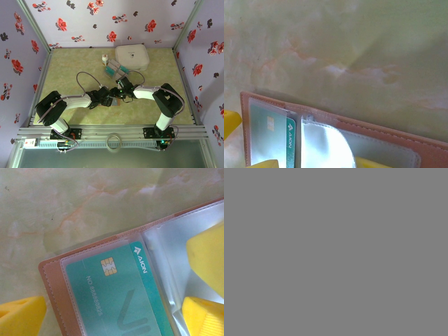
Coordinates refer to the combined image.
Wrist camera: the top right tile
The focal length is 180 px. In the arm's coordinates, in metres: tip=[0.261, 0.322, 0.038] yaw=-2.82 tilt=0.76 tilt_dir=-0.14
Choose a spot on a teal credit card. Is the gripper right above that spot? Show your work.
Teal credit card: at (289, 142)
Spot straight below the gripper: (332, 154)
Offset right in the image ~ -0.035 m
Offset up in the image ~ 0.000 m
Image right, in the arm's axes = (cos(yaw), sin(yaw)) = (cos(-2.82), sin(-2.82)) = (-0.949, -0.316)
Image up, in the arm's axes = (-sin(yaw), cos(yaw)) = (0.316, -0.949)
Move = offset right * image right + offset up * image up = -0.035 * (-0.949, -0.316) + 0.000 * (0.316, -0.949) = (0.033, 0.011) m
New position = tip + move = (0.261, 0.322) + (0.033, 0.011) = (0.294, 0.333) m
Length of the move = sqrt(0.033**2 + 0.011**2) = 0.035 m
Lined up (within 0.02 m)? 0.035 >= 0.02, so no
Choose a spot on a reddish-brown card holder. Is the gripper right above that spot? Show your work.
Reddish-brown card holder: at (380, 132)
Spot straight below the gripper: (332, 154)
Offset right in the image ~ 0.027 m
Offset up in the image ~ 0.017 m
Image right, in the arm's axes = (cos(yaw), sin(yaw)) = (cos(-2.82), sin(-2.82)) = (-0.949, -0.316)
Image up, in the arm's axes = (-sin(yaw), cos(yaw)) = (0.316, -0.949)
Move = offset right * image right + offset up * image up = 0.027 * (-0.949, -0.316) + 0.017 * (0.316, -0.949) = (-0.020, -0.025) m
New position = tip + move = (0.261, 0.322) + (-0.020, -0.025) = (0.241, 0.297) m
Length of the move = sqrt((-0.020)**2 + (-0.025)**2) = 0.032 m
Lined up (within 0.02 m)? 0.032 >= 0.02, so no
